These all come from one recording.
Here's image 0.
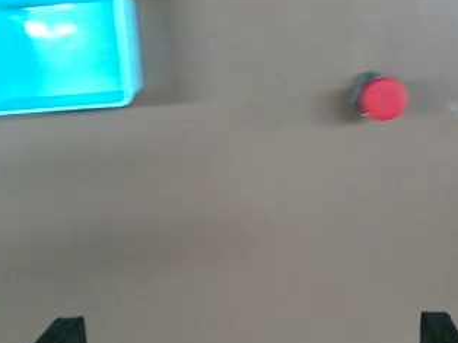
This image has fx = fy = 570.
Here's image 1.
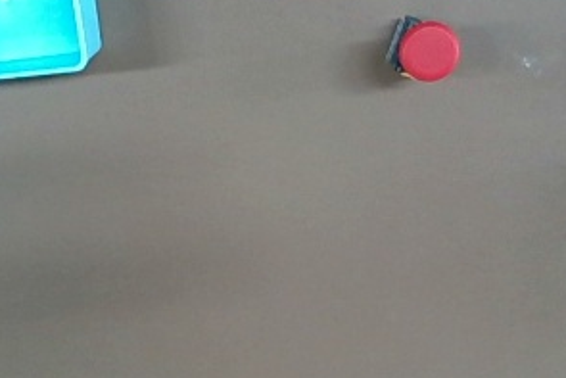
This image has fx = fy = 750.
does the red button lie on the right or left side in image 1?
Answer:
Right
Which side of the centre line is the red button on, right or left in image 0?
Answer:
Right
